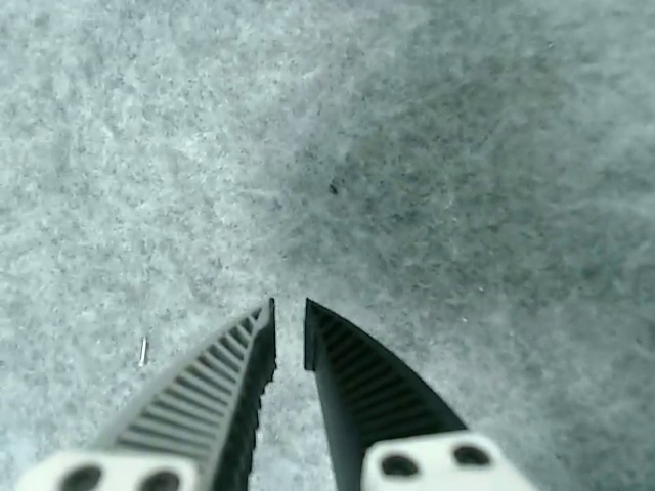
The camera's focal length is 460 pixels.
How far back from the lens is the spot at pixel <248, 248>? I need it in mm. A rough figure will do. Say it as you would aloud.

One hundred twenty-eight millimetres

How far back from the lens is the spot at pixel <110, 137>? I need it in mm. A rough figure will do. Say it as you would aloud.

One hundred thirty-one millimetres

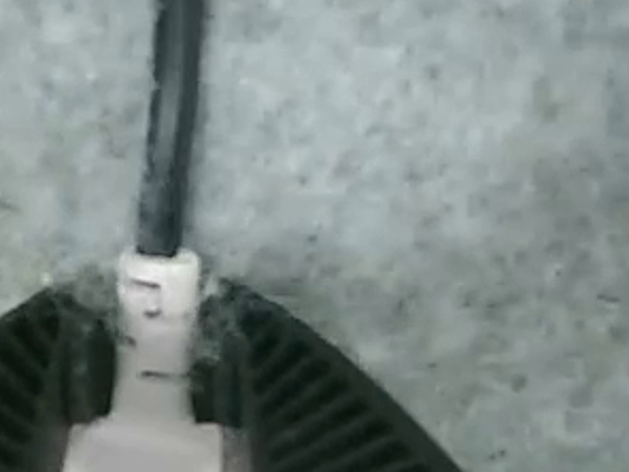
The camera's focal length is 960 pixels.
How far back from the lens is the spot at pixel <477, 258>? I need it in mm. A rough figure will do. Say it as you would aloud.

One hundred forty-one millimetres

How far back from the lens is the spot at pixel <58, 358>? I need it in mm. A rough figure will do. Say it as you would aloud.

One hundred eight millimetres

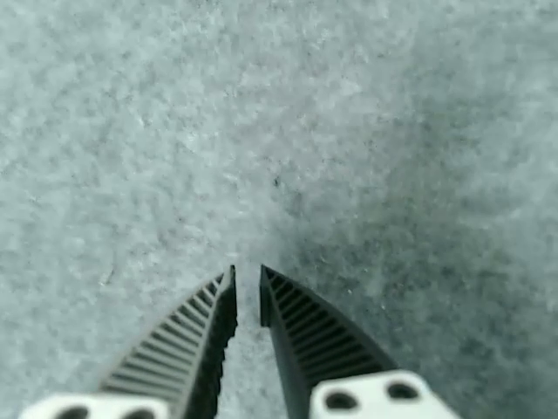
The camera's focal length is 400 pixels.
How far back from the lens is the spot at pixel <337, 333>? I need it in mm. A rough figure will do. Say it as you would aloud.

Ninety millimetres

How far back from the lens is the spot at pixel <538, 176>? I need it in mm. A rough figure will do. Say it as you would aloud.

One hundred twenty-five millimetres

